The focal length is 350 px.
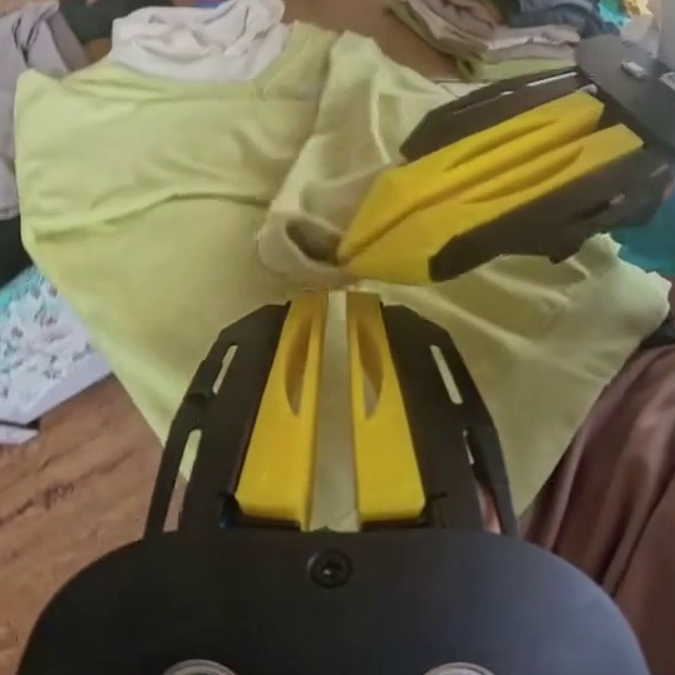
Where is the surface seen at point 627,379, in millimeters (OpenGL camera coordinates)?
(230, -41, -226)

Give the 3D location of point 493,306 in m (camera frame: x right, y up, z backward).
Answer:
(0.136, 0.025, -0.290)

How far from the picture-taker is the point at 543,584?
0.151 ft

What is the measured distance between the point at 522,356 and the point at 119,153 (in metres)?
0.450

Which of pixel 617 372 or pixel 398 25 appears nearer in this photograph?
pixel 617 372

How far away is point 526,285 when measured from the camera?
0.958ft

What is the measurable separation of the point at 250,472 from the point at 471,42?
781mm

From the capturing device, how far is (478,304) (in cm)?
29.3

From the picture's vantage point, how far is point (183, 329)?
262 mm

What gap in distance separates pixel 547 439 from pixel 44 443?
1.085 meters

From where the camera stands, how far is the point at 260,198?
0.325m

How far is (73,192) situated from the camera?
0.882 feet

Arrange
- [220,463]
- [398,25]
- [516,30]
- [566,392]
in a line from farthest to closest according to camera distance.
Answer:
[398,25] → [516,30] → [566,392] → [220,463]

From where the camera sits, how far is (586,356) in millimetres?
250

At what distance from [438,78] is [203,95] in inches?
16.44

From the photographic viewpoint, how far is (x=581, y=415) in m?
0.220

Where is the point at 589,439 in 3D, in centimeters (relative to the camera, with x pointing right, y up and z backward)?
(17.4, -7.7, -20.8)

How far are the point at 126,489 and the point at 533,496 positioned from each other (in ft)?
2.931

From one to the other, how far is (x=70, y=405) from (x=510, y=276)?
1.019 m

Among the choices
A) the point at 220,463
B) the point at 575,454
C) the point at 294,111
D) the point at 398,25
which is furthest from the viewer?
the point at 398,25

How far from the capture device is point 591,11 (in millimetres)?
419

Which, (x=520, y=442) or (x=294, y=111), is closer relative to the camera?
(x=520, y=442)

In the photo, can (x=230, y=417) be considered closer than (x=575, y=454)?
Yes
